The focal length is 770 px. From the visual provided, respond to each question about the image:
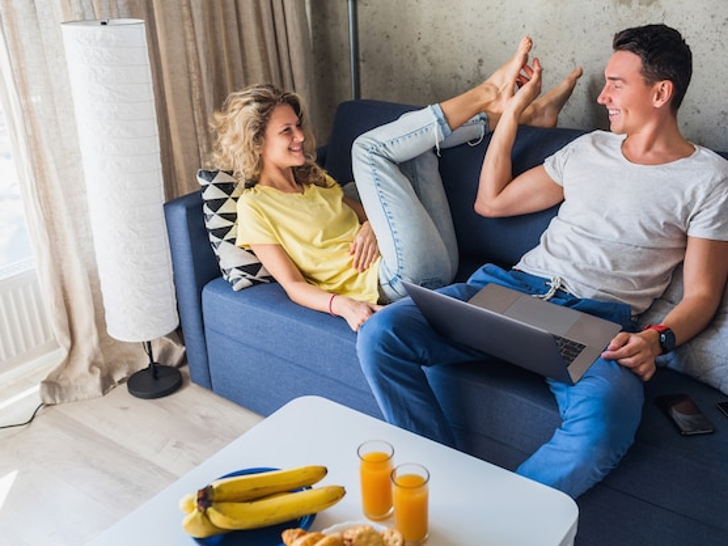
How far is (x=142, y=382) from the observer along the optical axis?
2.64 m

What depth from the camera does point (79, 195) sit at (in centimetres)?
257

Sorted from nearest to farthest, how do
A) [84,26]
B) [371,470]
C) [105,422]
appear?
[371,470] → [84,26] → [105,422]

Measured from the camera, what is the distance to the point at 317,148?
2927 mm

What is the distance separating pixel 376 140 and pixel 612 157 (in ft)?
2.22

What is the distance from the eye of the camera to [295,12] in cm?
304

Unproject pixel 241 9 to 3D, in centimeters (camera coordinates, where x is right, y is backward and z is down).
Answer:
(-46, -291, -99)

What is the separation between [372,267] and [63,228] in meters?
1.05

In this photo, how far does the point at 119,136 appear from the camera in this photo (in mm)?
2201

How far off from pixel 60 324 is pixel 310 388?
94 cm

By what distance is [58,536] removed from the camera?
199 centimetres

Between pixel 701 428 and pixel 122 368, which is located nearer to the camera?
pixel 701 428

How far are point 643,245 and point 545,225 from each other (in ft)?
1.20

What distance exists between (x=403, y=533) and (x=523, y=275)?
979 mm

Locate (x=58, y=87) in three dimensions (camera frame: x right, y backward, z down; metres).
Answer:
(-0.96, -2.45, -0.59)

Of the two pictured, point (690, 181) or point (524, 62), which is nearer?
point (690, 181)

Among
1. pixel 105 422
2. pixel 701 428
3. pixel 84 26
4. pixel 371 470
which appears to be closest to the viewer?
pixel 371 470

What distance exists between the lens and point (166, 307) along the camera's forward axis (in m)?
2.45

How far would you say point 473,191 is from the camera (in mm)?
2421

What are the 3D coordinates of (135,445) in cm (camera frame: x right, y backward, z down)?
(-69, -235, 52)

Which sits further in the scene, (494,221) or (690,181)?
(494,221)

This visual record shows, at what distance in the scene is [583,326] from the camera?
71.2 inches

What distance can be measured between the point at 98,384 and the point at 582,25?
2.03m
